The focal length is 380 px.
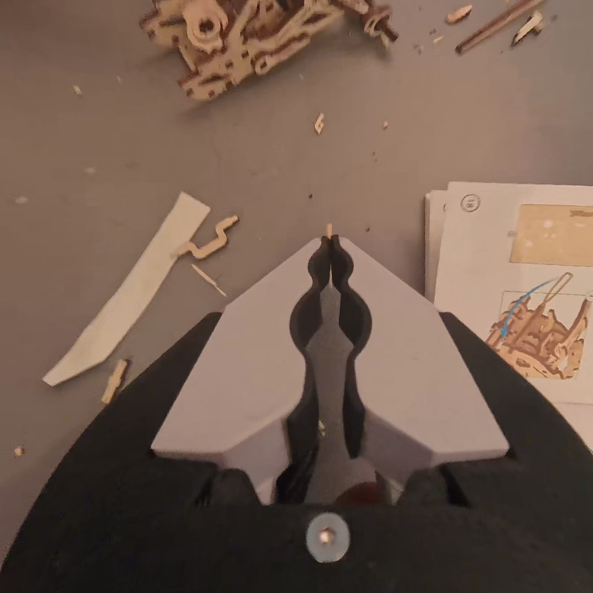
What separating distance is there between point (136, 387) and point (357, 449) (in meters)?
0.046

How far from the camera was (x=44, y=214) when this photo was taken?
0.180 meters

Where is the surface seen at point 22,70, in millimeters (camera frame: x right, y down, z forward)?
(-127, -107, 185)

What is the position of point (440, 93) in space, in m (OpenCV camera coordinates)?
(0.067, -0.094, 0.164)

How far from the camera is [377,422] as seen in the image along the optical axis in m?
0.069

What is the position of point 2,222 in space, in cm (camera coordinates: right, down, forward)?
(-13.0, -3.4, 18.1)

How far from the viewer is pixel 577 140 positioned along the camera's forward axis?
0.509ft

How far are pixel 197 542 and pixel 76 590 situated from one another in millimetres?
14

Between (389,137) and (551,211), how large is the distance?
7.7 centimetres

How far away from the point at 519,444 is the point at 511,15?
19.2cm

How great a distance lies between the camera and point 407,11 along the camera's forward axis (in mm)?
167

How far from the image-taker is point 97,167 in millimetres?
179

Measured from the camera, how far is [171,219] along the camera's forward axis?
0.173 metres

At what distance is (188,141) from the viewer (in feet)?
0.574

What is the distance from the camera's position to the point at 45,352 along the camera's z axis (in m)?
0.175

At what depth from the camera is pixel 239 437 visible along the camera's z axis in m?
0.068
